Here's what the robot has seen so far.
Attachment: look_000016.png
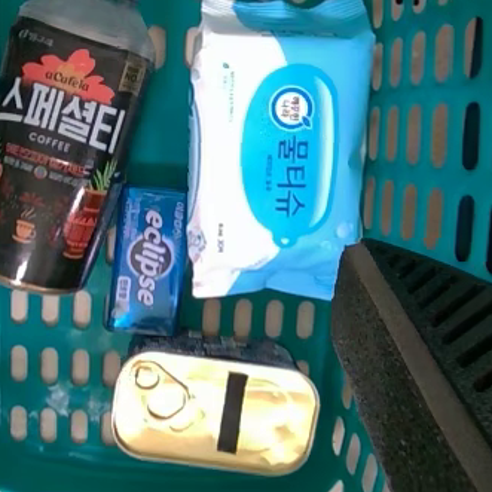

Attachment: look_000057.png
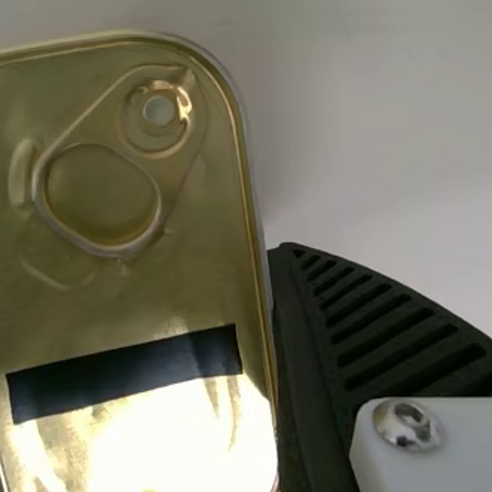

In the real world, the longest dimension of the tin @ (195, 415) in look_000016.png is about 3.9 inches.
